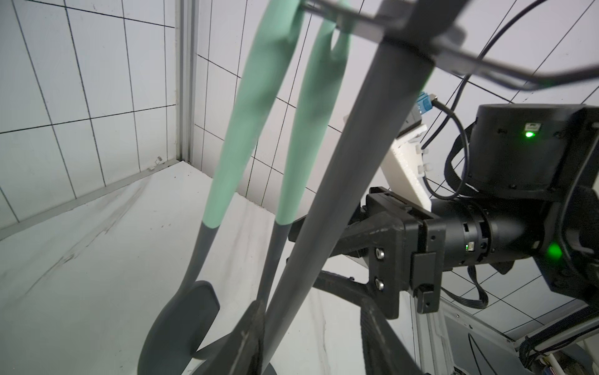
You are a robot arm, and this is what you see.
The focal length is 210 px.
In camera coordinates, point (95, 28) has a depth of 13.5 in.
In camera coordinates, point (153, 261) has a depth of 14.3 in.
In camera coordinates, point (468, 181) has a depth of 6.9 in.
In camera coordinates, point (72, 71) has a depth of 13.4 in.
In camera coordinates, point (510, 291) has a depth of 18.9 in.
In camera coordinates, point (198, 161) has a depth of 25.4 in.
